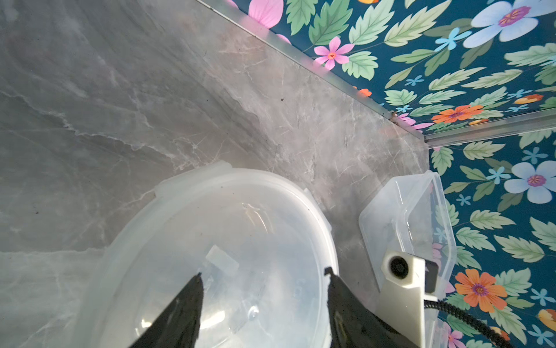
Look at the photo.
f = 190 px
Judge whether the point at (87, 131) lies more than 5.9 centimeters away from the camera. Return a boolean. true
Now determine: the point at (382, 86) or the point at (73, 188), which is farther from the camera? the point at (382, 86)
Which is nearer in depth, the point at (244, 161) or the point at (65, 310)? the point at (65, 310)
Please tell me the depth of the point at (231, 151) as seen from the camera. 19.3 centimeters
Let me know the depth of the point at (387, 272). 19.4 centimeters
